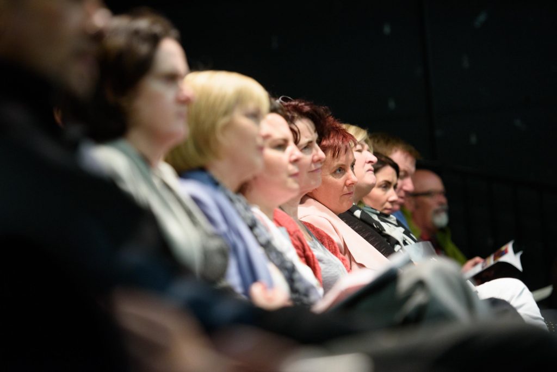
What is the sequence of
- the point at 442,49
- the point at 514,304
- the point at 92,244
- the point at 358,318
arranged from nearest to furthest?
the point at 92,244, the point at 358,318, the point at 514,304, the point at 442,49

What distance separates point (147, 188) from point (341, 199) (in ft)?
8.43

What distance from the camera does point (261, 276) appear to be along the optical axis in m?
3.17

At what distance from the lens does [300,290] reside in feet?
11.4

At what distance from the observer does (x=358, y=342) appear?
92.0 inches

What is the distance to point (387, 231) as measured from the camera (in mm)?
5823

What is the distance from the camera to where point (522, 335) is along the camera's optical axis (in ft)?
7.22

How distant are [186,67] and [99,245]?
3.99ft

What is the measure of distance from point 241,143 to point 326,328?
1100 millimetres

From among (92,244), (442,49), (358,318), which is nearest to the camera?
(92,244)

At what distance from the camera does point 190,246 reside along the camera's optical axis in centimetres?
265

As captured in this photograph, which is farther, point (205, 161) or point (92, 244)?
point (205, 161)

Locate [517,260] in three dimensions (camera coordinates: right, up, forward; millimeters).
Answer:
(886, -277, 5574)

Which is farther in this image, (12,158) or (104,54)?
(104,54)

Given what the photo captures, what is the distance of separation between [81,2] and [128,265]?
570mm

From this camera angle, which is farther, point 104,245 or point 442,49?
point 442,49

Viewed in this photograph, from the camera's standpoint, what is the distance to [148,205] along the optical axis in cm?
262

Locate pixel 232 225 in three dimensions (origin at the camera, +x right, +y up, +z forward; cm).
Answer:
(-10, -8, 322)

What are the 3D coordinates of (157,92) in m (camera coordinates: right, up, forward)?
(-0.24, 0.18, 2.95)

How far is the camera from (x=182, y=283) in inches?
87.5

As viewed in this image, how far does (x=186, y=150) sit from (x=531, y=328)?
1.32 m

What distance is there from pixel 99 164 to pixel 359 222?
3.22 metres

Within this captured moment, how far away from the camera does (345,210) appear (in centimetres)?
536
